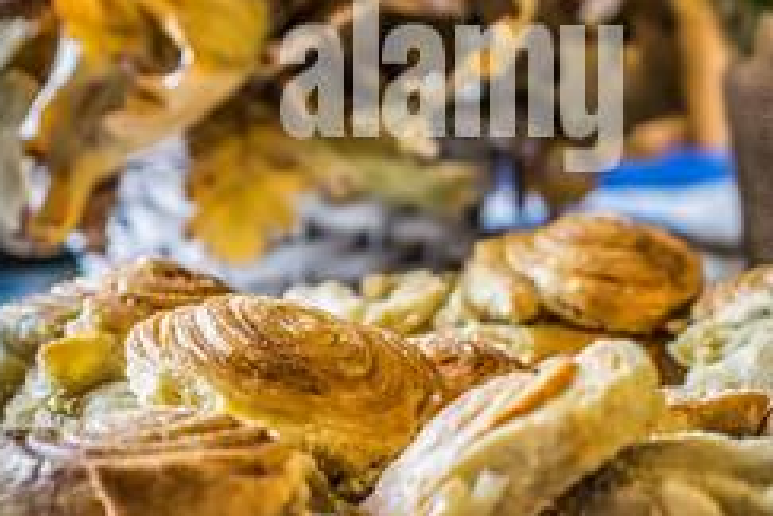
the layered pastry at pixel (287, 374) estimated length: 8.0 cm
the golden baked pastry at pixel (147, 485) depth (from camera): 74.6 cm
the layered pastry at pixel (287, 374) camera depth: 80.4 cm
